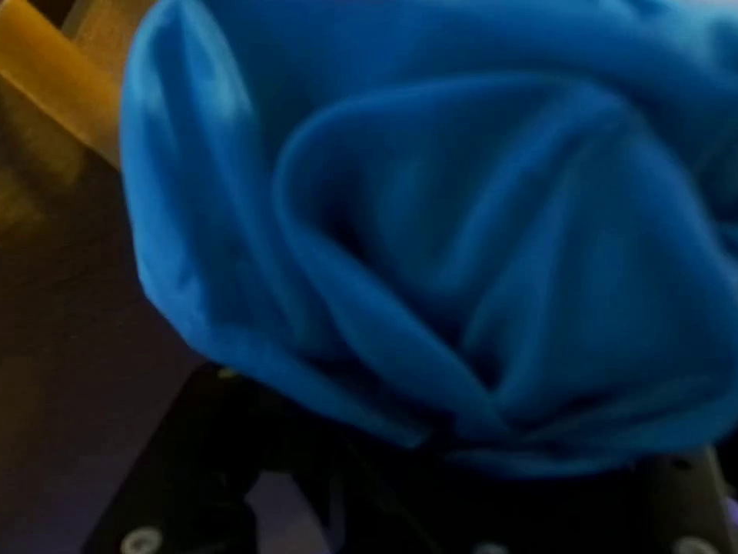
Input: Find which of the spot at pixel (62, 108) and the spot at pixel (54, 244) lies farther from the camera.
a: the spot at pixel (62, 108)
b: the spot at pixel (54, 244)
Output: b: the spot at pixel (54, 244)
Input: Find which of the spot at pixel (98, 44) and the spot at pixel (119, 510) lies farther from the camera.
a: the spot at pixel (119, 510)
b: the spot at pixel (98, 44)
Output: b: the spot at pixel (98, 44)
Input: If I drew a straight line from the spot at pixel (22, 210) to the spot at pixel (98, 44), how long would it be?
a: 2.9 centimeters
b: 5.6 centimeters
Output: b: 5.6 centimeters
Input: Between the spot at pixel (102, 108) and the spot at pixel (54, 244), what's the distance?
a: 2.8 centimeters
b: 1.7 centimeters
c: 4.5 centimeters
Output: c: 4.5 centimeters
Input: depth from camera for the spot at pixel (102, 108)
a: 34.1 centimeters
b: 3.3 centimeters
c: 7.1 centimeters
d: 15.6 centimeters
Output: d: 15.6 centimeters
Input: How far away from the viewer does the spot at pixel (22, 210) sit?
a: 26.1 centimeters
b: 16.0 centimeters
c: 9.8 centimeters
Output: b: 16.0 centimeters
Input: Work out how far the spot at pixel (28, 246) is from the camera's viewpoint.
a: 16.9 centimeters
b: 30.1 centimeters
c: 9.5 centimeters
Output: a: 16.9 centimeters
